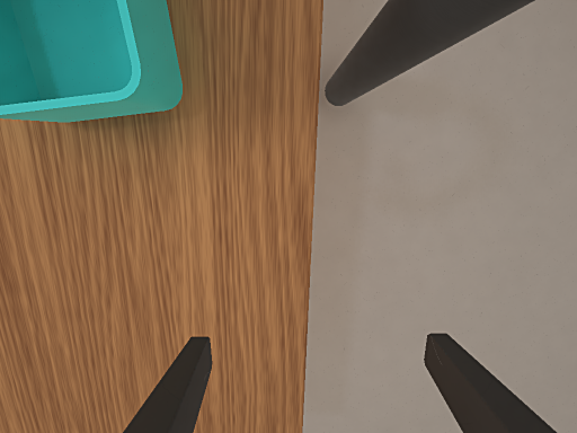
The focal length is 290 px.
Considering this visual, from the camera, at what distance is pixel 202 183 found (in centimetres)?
25.0

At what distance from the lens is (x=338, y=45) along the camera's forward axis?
0.88m

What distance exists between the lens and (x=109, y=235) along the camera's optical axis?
10.30 inches

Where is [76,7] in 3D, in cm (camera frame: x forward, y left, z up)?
(21.3, 15.4, 15.1)

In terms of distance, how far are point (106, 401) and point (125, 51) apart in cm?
34.0

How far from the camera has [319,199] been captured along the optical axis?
3.291 feet

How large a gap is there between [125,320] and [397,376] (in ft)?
4.02

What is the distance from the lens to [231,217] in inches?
10.14

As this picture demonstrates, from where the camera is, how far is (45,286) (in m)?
0.28

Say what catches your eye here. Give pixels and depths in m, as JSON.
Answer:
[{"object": "bin", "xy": [86, 59], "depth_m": 0.222}]

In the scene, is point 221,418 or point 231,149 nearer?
point 231,149

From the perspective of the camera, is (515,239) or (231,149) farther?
(515,239)

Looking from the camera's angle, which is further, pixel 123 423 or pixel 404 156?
pixel 404 156

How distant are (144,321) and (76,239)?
99 millimetres

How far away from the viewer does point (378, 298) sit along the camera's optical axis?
110.4 centimetres

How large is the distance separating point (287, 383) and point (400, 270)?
2.860 ft

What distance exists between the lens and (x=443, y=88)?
91.2 centimetres

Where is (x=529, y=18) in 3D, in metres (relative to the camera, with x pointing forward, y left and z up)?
(0.862, -0.707, 0.581)
